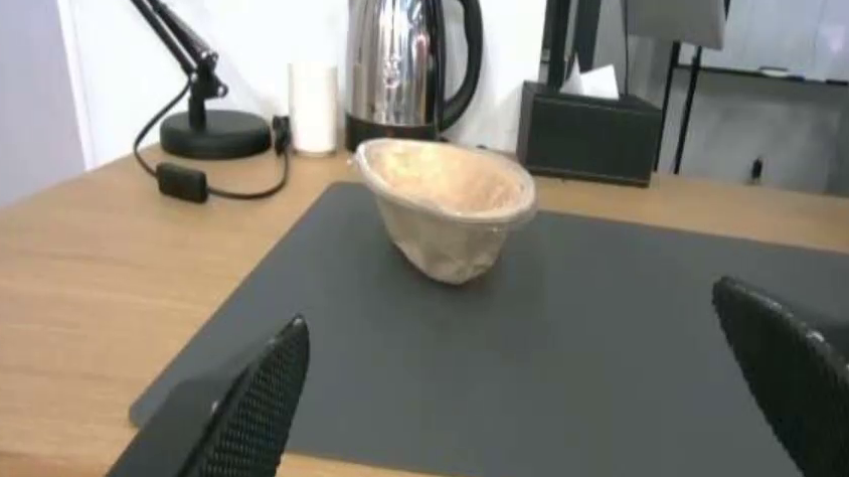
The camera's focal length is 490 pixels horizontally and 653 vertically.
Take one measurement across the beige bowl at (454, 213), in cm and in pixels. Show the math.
Real size ≈ 12.1 cm
Opposite edges: (378, 207), (527, 220)
Size in the image = sqrt((527 - 378)^2 + (220 - 207)^2) = 150 px
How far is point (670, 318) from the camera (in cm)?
41.6
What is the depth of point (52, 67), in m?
0.80
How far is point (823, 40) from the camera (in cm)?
249.4
